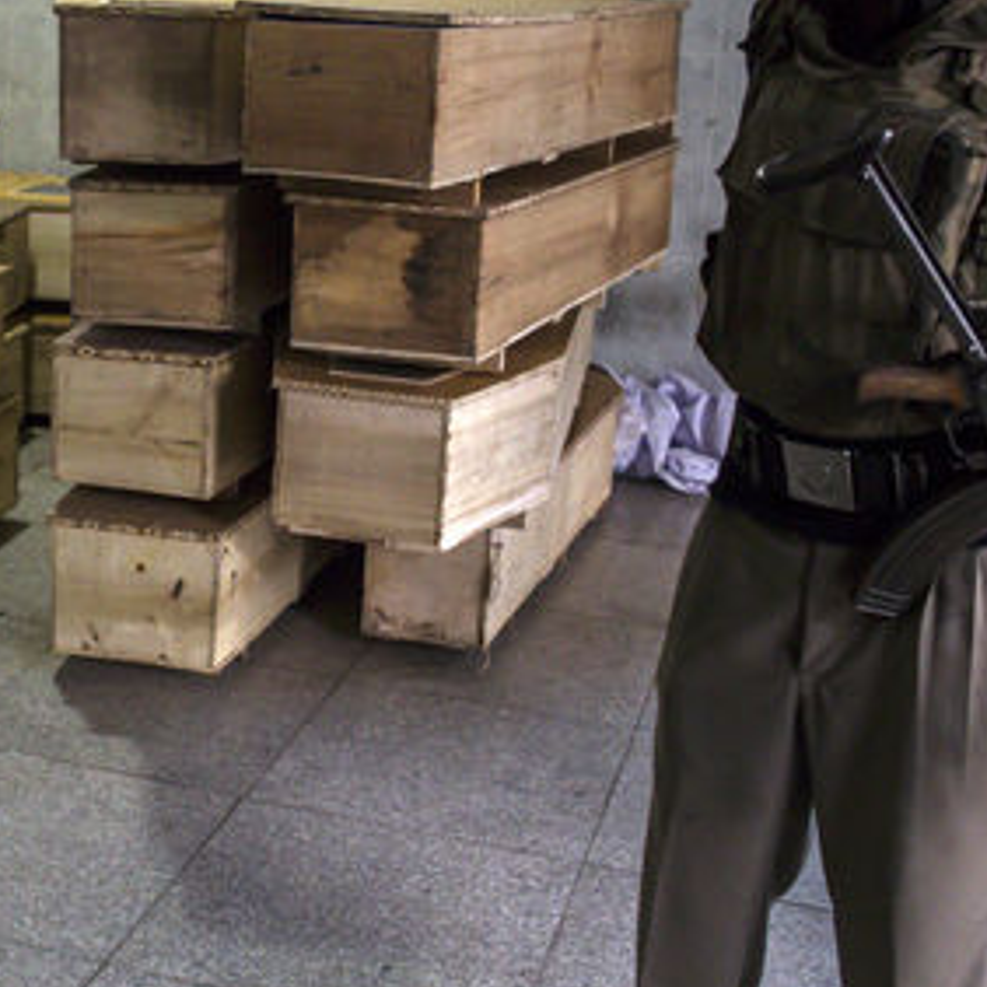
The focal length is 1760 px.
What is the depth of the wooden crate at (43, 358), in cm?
582.0
